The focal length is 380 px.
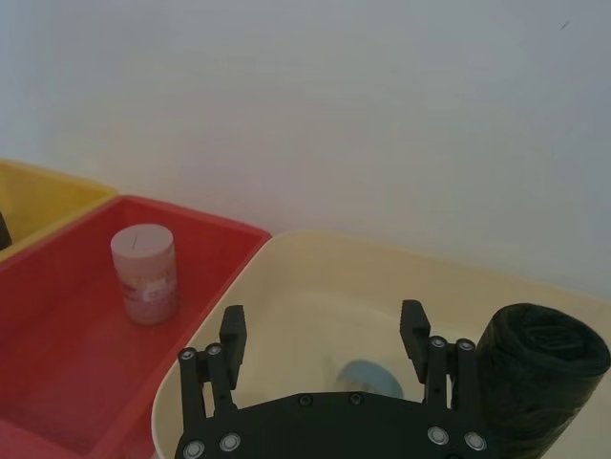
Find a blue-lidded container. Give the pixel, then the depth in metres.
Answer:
(368,376), 0.318 metres

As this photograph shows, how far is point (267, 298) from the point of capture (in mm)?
365

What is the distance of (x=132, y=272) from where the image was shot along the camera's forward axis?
11.82 inches

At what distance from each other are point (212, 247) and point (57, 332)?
0.151 m

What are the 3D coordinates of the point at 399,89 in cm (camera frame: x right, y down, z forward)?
(8.8, -13.0, 35.2)

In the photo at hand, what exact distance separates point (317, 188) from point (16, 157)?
0.424 meters

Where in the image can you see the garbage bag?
(539,367)

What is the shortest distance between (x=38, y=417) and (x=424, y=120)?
0.394 m

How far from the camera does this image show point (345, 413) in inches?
4.19

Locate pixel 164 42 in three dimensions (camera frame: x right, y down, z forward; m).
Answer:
(-0.146, -0.192, 0.385)

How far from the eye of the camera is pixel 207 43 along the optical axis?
375 millimetres

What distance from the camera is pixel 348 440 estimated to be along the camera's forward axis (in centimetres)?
9.9

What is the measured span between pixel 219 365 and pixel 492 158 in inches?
12.90

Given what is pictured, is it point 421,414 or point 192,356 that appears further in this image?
point 192,356

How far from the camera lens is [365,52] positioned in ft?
1.127

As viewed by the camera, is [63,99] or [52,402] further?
[63,99]

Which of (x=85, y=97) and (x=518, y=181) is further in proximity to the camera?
(x=85, y=97)

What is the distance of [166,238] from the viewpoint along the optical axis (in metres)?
0.318

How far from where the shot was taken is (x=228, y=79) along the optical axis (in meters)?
0.387
